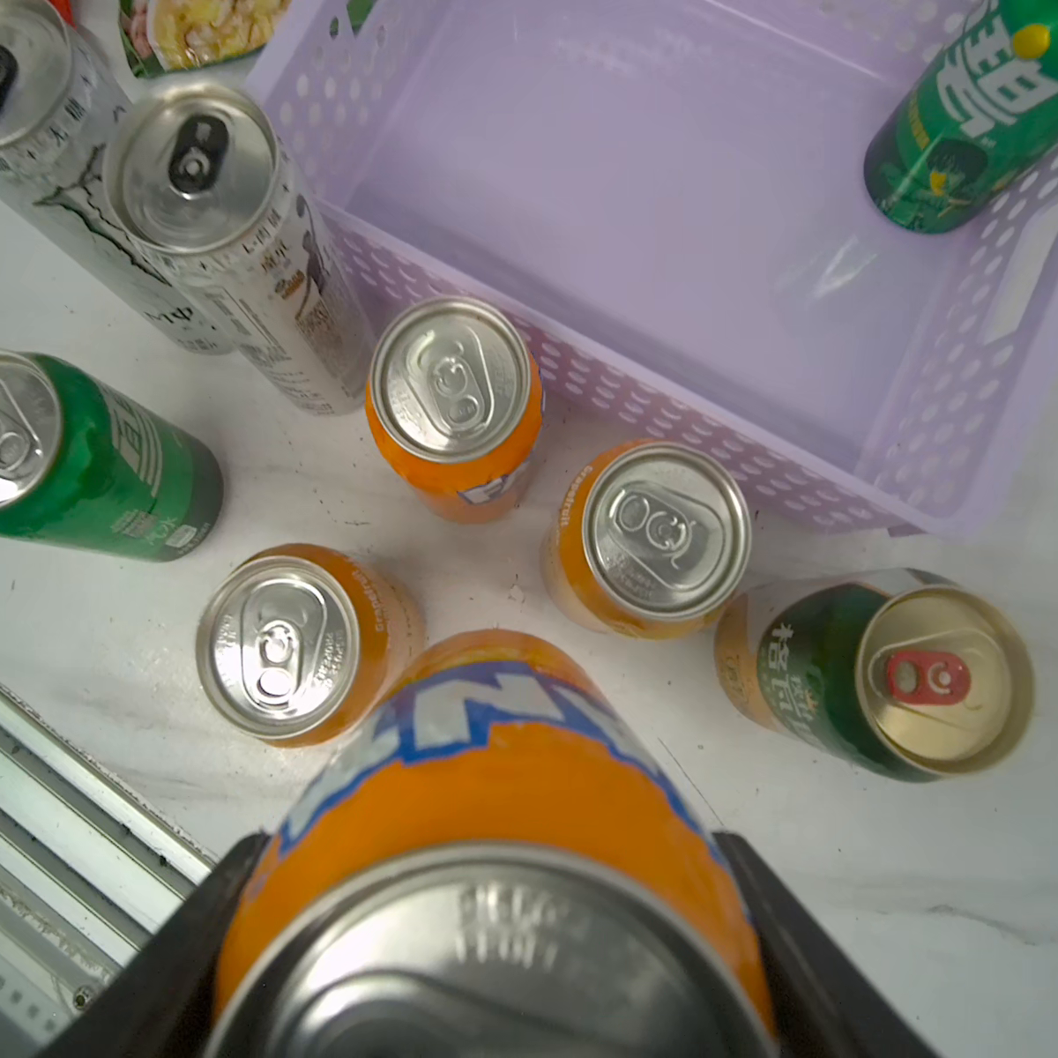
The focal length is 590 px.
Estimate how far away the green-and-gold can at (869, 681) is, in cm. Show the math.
Real size ≈ 6.2 cm
Edges: (840, 756), (915, 570)
Size in pixels = √((915 - 840)² + (756 - 570)²) = 201 px
Depth = focal length · real size / size in pixels = 590 · 6.2 / 201 = 18.2 cm
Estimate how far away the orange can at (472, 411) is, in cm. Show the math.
Real size ≈ 6.1 cm
Edges: (367, 390), (540, 425)
Size in pixels = √((540 - 367)² + (425 - 390)²) = 177 px
Depth = focal length · real size / size in pixels = 590 · 6.1 / 177 = 20.3 cm
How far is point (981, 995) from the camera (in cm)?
27.5
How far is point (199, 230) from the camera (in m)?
0.182
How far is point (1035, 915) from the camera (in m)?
0.278
